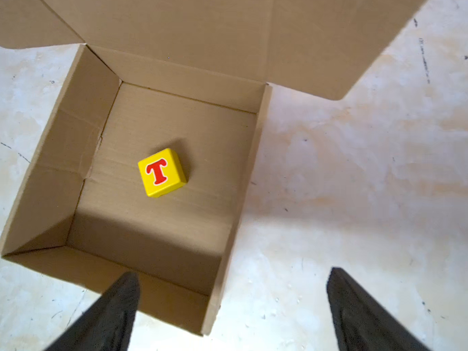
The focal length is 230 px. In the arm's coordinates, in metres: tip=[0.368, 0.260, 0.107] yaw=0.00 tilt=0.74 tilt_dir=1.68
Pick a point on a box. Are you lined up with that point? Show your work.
Box: at (189, 30)
Spot straight below the gripper: (239, 254)
Error right in the picture ≈ -0.021 m
Error up in the picture ≈ 0.119 m
Picture right, in the arm's axes = (cos(yaw), sin(yaw)) = (cos(0.00), sin(0.00)) = (1.000, 0.000)
Picture up, in the arm's axes = (-sin(yaw), cos(yaw)) = (0.000, 1.000)
Move = error right × picture right + error up × picture up = -0.021 × (1.000, 0.000) + 0.119 × (0.000, 1.000) = (-0.021, 0.119) m
Goal = tip + move = (0.368, 0.260) + (-0.021, 0.119) = (0.347, 0.379) m
Length of the move = √((-0.021)² + 0.119²) = 0.121 m
Lined up (within 0.02 m)? 0.121 ≥ 0.02, so no
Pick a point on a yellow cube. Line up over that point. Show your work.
Yellow cube: at (161, 172)
Spot straight below the gripper: (239, 254)
Error right in the picture ≈ -0.060 m
Error up in the picture ≈ 0.059 m
Picture right, in the arm's axes = (cos(yaw), sin(yaw)) = (cos(0.00), sin(0.00)) = (1.000, 0.000)
Picture up, in the arm's axes = (-sin(yaw), cos(yaw)) = (0.000, 1.000)
Move = error right × picture right + error up × picture up = -0.060 × (1.000, 0.000) + 0.059 × (0.000, 1.000) = (-0.060, 0.059) m
Goal = tip + move = (0.368, 0.260) + (-0.060, 0.059) = (0.308, 0.319) m
Length of the move = √((-0.060)² + 0.059²) = 0.084 m
Lined up to begin with (within 0.02 m)? 0.084 ≥ 0.02, so no
